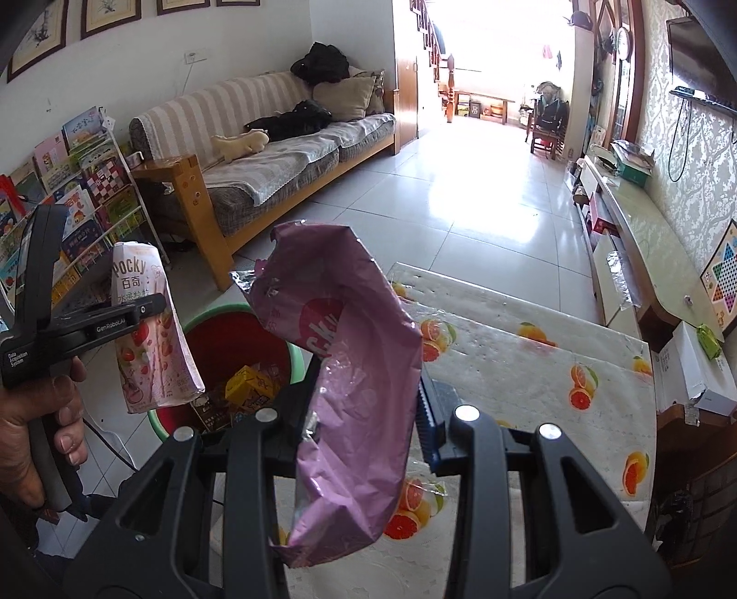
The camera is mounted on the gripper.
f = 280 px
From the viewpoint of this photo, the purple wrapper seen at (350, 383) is 85 millimetres away.
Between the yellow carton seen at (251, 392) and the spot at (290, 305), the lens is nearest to the spot at (290, 305).
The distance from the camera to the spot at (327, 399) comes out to 78 millimetres.
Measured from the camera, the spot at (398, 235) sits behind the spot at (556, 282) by 278 millimetres.
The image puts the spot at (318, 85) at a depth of 1743 millimetres.
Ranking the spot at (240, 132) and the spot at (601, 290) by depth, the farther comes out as the spot at (240, 132).
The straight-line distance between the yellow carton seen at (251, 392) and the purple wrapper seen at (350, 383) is 340 millimetres.
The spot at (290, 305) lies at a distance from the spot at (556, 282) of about 1306 millimetres.
